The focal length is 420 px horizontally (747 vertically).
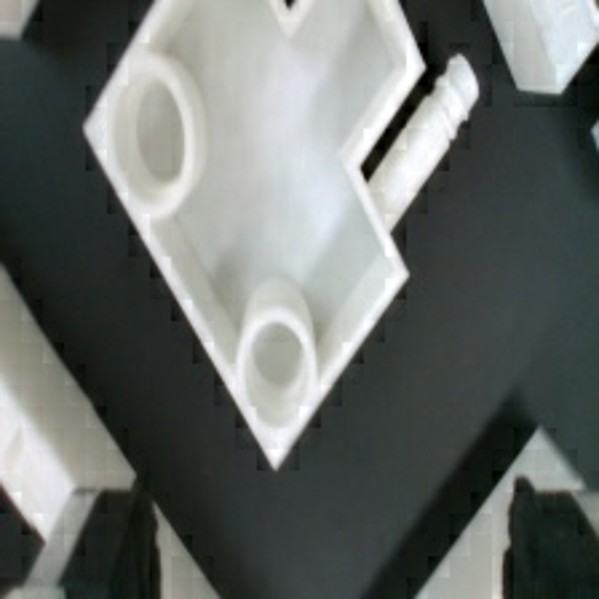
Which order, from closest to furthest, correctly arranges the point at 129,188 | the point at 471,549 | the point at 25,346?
the point at 129,188 < the point at 25,346 < the point at 471,549

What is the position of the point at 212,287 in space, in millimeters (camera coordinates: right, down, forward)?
(-41, -2, 188)

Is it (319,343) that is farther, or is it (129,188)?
(319,343)

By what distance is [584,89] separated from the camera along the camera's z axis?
183mm

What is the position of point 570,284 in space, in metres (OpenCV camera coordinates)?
(0.124, -0.003, 0.197)

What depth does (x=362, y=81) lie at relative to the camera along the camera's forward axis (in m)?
0.177

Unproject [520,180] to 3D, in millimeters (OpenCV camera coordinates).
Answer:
(96, -28, 188)

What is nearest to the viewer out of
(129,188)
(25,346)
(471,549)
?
(129,188)

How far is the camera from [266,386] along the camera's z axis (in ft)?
0.625

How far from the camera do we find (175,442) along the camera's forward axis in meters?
0.202

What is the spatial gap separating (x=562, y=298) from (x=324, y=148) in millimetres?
118

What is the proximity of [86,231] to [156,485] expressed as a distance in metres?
0.074

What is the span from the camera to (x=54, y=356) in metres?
0.190

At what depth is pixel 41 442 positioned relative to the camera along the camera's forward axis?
17.1 cm

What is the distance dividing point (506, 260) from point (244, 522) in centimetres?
14.3

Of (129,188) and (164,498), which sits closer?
(129,188)

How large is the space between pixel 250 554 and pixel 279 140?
116mm

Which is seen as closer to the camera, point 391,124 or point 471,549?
point 391,124

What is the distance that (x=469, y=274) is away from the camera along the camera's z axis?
19.4 cm

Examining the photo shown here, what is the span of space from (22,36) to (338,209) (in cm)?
13.5

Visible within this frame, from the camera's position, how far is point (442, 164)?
0.610 ft

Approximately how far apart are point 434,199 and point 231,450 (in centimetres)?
11.5

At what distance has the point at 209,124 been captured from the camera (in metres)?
0.178
